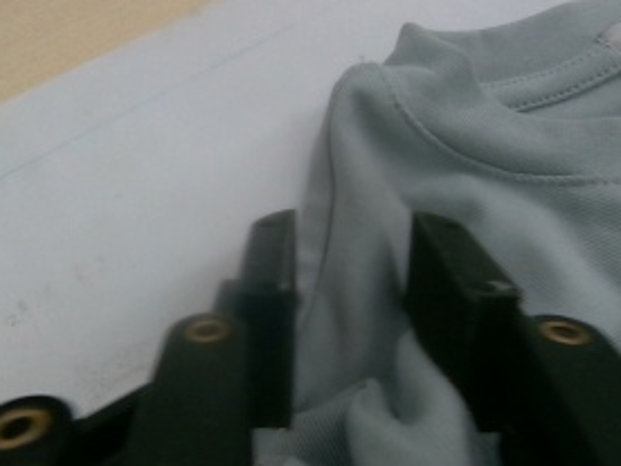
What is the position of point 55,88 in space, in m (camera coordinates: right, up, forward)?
(-0.077, 0.043, 0.146)

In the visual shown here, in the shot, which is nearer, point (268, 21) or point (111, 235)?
point (111, 235)

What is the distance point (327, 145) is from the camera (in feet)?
0.383

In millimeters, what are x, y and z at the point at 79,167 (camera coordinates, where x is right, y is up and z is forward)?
(-63, 18, 133)

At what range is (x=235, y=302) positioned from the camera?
0.078 meters

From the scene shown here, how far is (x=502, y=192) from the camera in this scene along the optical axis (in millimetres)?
105

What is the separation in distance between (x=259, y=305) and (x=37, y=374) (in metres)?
0.066

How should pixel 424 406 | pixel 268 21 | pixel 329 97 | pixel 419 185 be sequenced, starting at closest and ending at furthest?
pixel 424 406 < pixel 419 185 < pixel 329 97 < pixel 268 21

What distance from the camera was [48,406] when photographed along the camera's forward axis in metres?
0.061

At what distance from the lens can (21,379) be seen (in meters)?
0.109

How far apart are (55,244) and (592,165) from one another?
12.8cm

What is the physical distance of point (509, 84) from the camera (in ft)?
0.412

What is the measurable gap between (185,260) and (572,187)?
8.8 centimetres

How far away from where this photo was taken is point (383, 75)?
120mm

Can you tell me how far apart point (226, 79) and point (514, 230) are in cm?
9.0

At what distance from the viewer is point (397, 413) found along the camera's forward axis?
0.088 metres

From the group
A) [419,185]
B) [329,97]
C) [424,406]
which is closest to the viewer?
[424,406]

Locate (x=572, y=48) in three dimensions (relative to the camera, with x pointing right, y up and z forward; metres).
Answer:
(0.069, 0.048, 0.129)

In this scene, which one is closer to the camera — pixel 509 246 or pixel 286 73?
pixel 509 246

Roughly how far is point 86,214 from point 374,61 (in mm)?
87

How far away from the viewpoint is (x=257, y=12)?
0.506 feet

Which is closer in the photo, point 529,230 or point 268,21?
point 529,230
